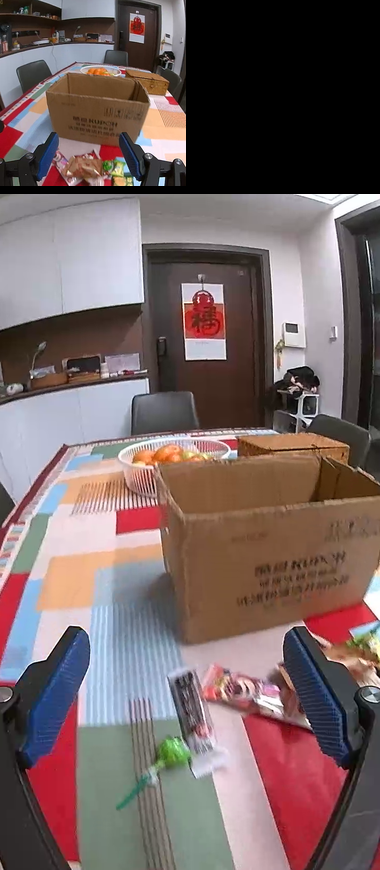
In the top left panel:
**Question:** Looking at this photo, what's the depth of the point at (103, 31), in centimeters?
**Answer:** 203.0cm

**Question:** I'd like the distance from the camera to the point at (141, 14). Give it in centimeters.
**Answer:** 182.9cm

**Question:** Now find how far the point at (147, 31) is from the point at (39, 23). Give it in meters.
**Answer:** 2.179m

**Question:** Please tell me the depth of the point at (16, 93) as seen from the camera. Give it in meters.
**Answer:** 1.015m

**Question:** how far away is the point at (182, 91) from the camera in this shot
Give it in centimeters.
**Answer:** 152.7cm

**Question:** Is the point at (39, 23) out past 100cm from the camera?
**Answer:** Yes

